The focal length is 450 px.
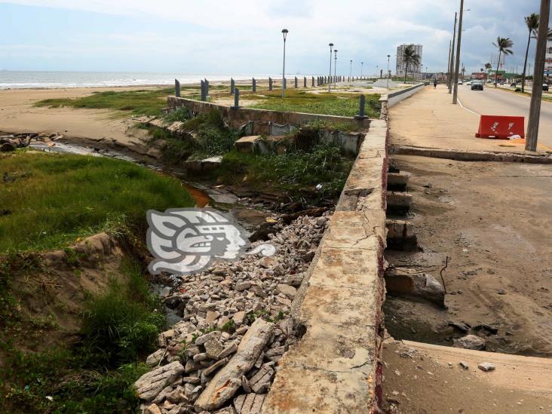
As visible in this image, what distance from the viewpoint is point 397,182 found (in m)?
7.99

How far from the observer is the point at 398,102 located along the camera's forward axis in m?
28.4

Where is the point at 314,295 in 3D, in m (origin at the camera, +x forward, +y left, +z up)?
(3.07, -0.27, -0.61)

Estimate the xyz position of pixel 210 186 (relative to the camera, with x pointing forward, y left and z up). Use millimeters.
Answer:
(11852, 1729, 540)

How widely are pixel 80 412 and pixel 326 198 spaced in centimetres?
674

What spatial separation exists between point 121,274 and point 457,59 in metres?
29.8

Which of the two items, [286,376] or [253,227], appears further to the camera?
[253,227]

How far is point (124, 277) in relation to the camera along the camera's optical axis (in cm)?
539

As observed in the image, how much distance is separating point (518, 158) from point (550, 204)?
11.7ft

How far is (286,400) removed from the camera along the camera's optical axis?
7.01ft

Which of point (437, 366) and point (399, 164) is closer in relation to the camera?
point (437, 366)

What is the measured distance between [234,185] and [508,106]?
1946cm

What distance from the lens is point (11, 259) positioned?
4.23m

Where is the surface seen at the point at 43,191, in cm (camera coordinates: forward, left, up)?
(716, 373, 24)

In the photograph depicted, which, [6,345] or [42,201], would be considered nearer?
[6,345]

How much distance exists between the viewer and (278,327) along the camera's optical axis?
3146 millimetres

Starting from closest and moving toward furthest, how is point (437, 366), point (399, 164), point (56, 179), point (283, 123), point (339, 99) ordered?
point (437, 366) < point (56, 179) < point (399, 164) < point (283, 123) < point (339, 99)

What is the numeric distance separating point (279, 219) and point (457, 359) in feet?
18.2

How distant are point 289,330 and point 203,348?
96 cm

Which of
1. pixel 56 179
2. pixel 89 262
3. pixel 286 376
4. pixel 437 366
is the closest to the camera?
pixel 286 376

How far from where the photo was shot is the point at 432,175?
30.1ft

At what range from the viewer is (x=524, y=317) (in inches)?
159

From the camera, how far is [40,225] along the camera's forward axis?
5.73 metres
